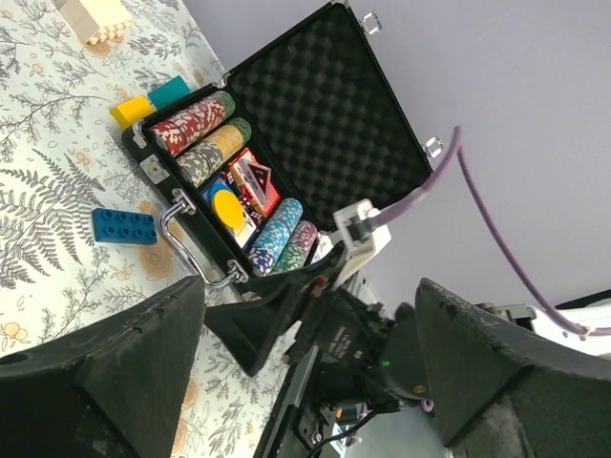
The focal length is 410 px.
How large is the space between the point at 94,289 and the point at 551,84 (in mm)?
673

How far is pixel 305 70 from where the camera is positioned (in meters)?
0.580

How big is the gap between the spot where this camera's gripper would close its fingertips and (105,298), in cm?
29.6

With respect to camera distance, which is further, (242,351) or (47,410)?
(242,351)

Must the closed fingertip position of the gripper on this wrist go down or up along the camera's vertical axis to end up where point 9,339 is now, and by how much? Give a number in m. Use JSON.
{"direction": "down", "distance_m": 0.061}

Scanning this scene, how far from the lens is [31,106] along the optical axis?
1.258 ft

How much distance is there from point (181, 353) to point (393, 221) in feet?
2.353

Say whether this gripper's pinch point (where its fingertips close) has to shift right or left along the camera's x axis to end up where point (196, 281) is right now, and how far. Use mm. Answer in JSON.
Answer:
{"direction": "left", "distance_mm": 37}

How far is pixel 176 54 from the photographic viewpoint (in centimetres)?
60.1

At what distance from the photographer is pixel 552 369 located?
0.214ft

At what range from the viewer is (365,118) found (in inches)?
23.98

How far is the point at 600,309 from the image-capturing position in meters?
0.401

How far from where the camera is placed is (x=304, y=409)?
541 millimetres

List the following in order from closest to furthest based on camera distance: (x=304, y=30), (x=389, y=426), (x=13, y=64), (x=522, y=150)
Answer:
(x=13, y=64)
(x=304, y=30)
(x=522, y=150)
(x=389, y=426)

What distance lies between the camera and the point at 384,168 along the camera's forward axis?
647mm

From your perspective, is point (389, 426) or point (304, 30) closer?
point (304, 30)

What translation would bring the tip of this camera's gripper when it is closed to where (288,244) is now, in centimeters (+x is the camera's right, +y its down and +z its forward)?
(-2.5, 0.3, 45.0)

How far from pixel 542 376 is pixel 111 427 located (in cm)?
8.0

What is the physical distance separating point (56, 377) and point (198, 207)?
41.7cm

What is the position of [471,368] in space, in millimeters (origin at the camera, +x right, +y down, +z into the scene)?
(38, 32, 93)

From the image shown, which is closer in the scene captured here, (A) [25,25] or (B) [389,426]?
(A) [25,25]

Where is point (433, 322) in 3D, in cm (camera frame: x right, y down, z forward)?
(3.8, 2.8, 12.1)

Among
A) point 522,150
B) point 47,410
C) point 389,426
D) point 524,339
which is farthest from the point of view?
point 389,426

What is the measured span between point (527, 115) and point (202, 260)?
0.545m

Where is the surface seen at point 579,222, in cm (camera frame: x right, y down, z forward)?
(47.8, -1.1, 70.3)

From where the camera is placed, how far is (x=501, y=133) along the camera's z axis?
0.668 meters

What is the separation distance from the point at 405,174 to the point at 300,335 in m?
0.377
